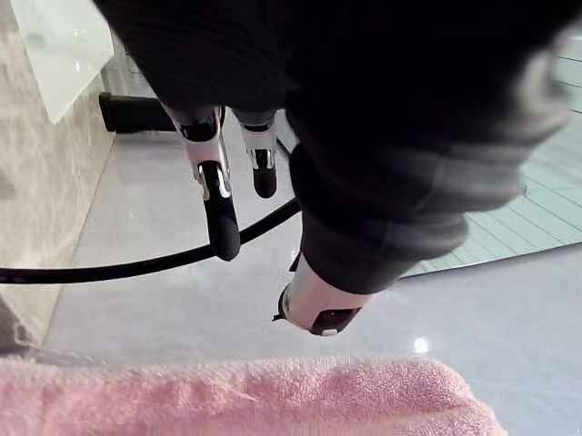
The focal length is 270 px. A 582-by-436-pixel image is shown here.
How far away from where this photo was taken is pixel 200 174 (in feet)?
0.424

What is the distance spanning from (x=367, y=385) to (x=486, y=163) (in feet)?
0.548

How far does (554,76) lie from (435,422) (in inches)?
7.12

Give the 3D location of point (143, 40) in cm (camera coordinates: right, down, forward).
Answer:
(-3.5, -4.1, 6.0)

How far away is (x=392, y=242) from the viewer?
6.3 cm

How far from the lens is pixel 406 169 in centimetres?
5.1

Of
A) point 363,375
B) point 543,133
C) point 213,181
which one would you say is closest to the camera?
point 543,133

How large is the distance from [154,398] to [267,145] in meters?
0.150

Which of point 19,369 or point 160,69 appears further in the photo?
point 19,369

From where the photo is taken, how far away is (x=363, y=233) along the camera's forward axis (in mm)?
63

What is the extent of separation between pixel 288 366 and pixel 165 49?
0.577ft

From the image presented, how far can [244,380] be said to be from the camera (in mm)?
165

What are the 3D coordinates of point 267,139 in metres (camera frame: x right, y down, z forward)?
(-0.017, -0.047, 0.147)

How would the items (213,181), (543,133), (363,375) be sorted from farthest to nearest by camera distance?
1. (363,375)
2. (213,181)
3. (543,133)

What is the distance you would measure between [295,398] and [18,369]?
15.2cm

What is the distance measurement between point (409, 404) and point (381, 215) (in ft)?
0.527

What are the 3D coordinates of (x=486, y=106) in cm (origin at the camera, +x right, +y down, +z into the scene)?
(3.0, -1.9, 4.4)

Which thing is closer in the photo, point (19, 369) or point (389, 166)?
point (389, 166)

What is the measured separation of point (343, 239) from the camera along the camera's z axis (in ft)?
0.218

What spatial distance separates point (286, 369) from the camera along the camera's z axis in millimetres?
176

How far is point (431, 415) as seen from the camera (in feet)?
0.531

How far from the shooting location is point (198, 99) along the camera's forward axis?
0.077m
